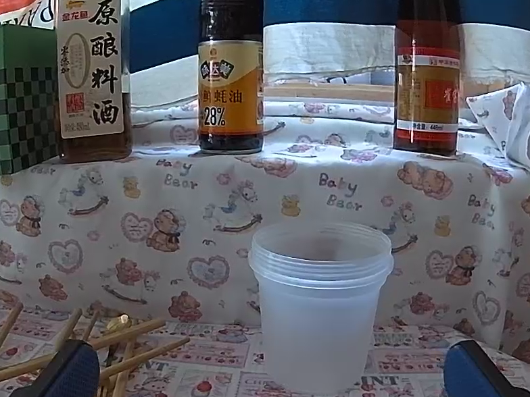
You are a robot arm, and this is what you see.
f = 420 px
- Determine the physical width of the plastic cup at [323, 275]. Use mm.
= 76
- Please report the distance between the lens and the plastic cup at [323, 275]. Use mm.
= 242
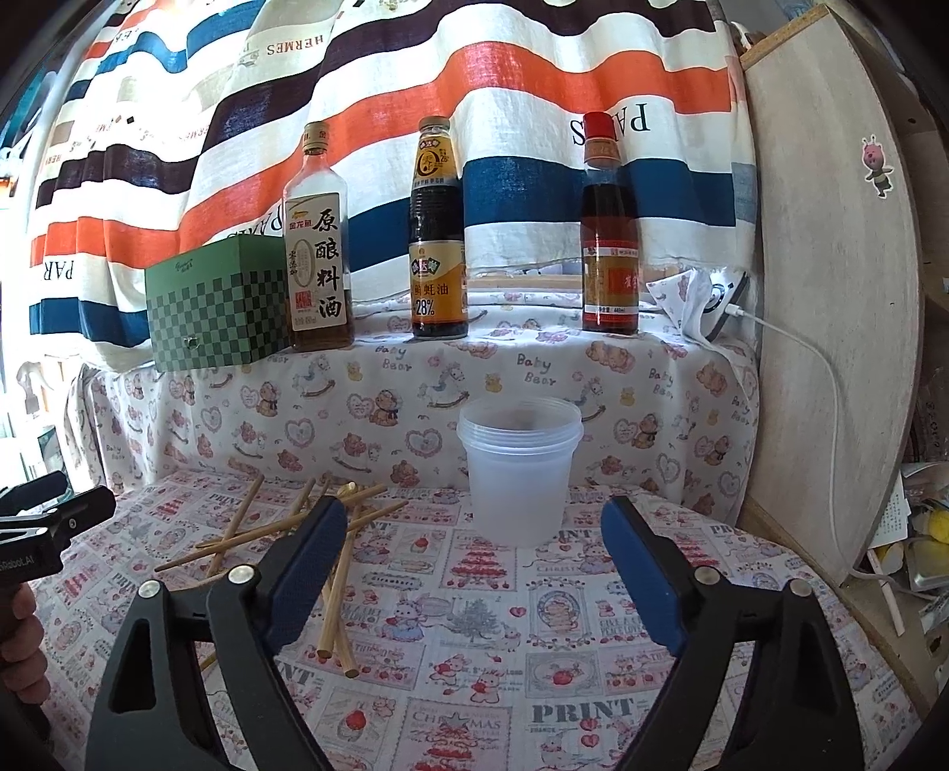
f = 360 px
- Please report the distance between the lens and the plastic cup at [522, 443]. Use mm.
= 243
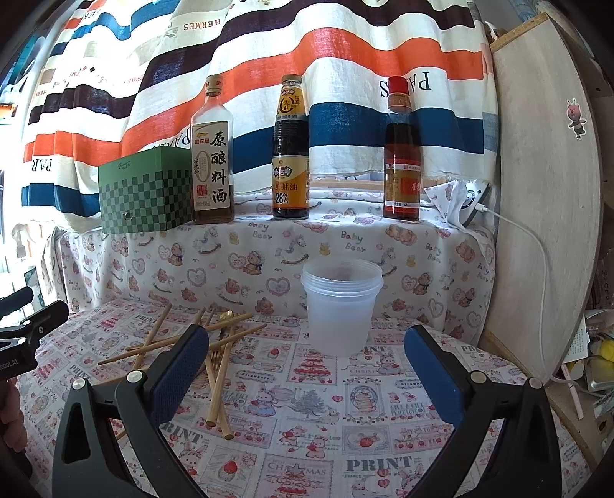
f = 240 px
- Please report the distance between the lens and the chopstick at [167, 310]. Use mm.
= 356
